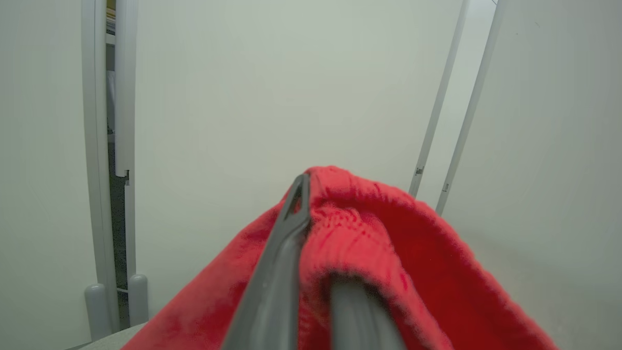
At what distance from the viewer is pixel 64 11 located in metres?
0.38

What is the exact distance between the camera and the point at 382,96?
0.81 m

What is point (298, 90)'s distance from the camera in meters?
0.64

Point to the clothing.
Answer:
(381,228)

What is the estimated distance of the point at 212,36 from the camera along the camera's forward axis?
49.5 cm

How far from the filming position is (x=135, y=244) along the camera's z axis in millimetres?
558

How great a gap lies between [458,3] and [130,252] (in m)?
1.25

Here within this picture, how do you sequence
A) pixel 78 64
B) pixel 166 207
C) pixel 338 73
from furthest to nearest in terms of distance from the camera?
pixel 338 73 > pixel 166 207 > pixel 78 64

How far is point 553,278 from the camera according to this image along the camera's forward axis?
64.8 cm

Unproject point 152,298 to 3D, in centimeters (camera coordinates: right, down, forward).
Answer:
(-39.2, 30.6, 62.4)

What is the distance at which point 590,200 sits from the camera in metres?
0.61

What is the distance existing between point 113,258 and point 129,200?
14.1cm

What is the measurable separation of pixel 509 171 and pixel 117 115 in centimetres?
104.4

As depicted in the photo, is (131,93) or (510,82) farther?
(510,82)

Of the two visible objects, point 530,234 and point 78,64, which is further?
point 530,234

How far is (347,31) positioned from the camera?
2.150 ft

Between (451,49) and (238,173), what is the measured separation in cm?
90.3

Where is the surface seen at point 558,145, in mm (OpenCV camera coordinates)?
(693, -82, 662)
